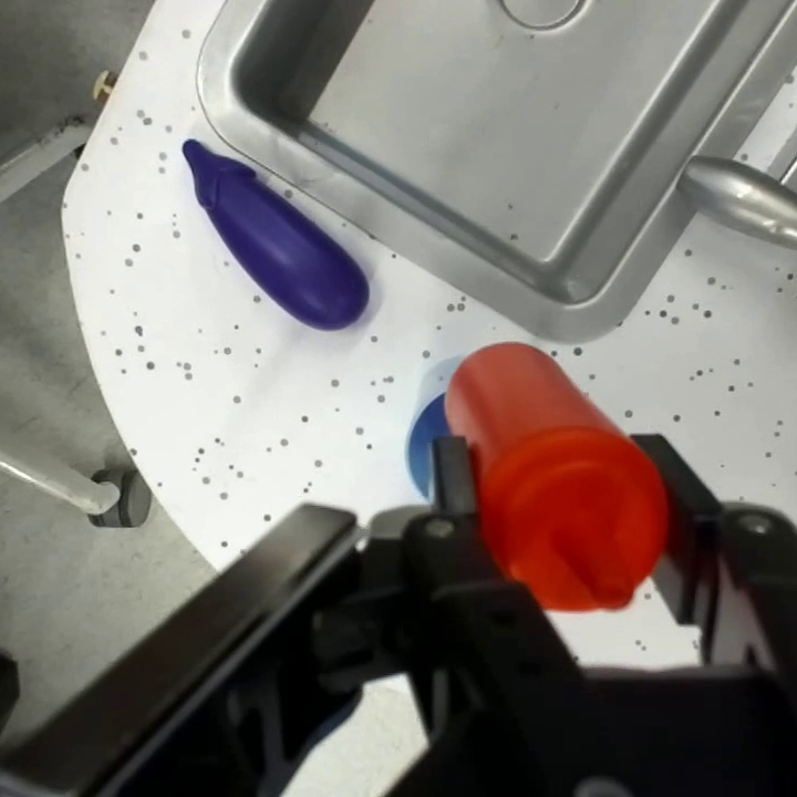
The purple eggplant is approximately 28 millimetres in width.
Weighing the purple eggplant against the red toy bottle for camera distance, the nearer is the red toy bottle.
Tip to tip, the purple eggplant measures about 79 millimetres.
